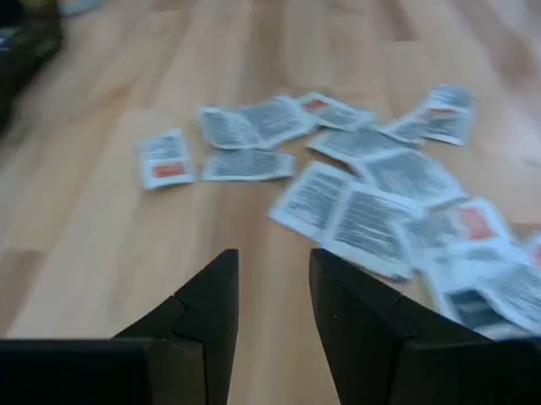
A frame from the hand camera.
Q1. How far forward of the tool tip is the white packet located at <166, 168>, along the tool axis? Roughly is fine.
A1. The white packet located at <166, 168>: 0.15 m.

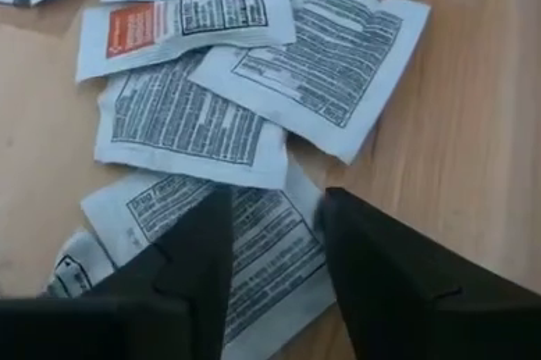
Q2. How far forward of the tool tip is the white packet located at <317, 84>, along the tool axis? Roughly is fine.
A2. The white packet located at <317, 84>: 0.02 m.

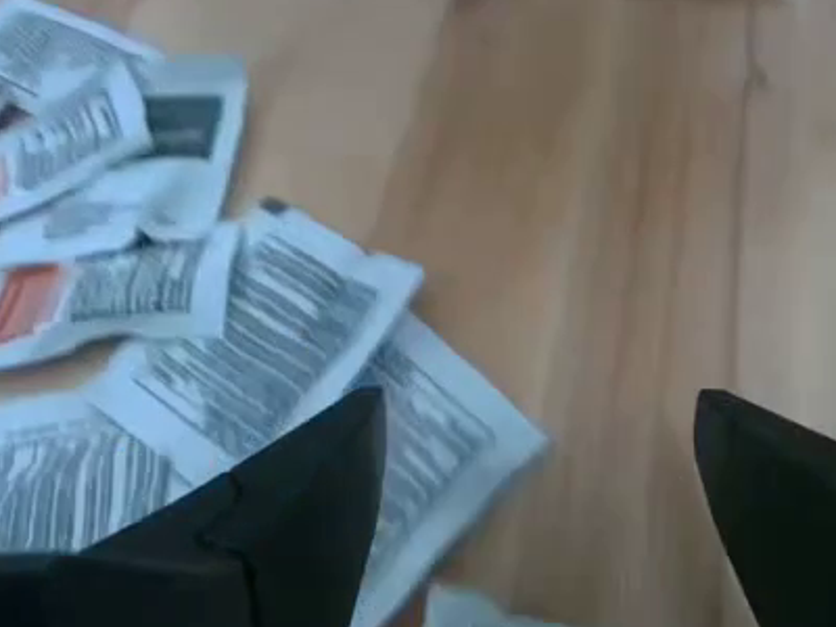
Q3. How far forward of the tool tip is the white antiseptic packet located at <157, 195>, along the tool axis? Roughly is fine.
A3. The white antiseptic packet located at <157, 195>: 0.05 m.

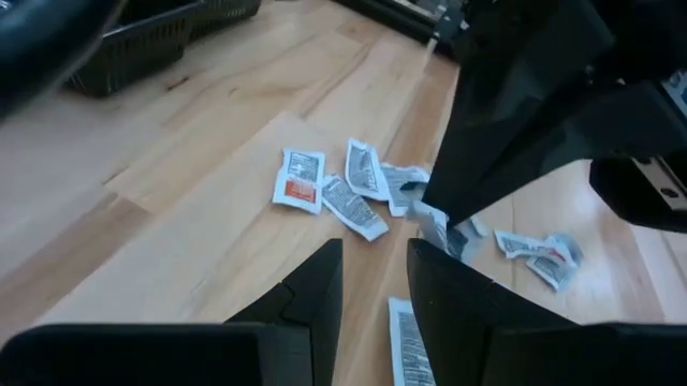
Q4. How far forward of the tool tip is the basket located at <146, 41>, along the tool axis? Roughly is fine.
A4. The basket located at <146, 41>: 0.17 m.

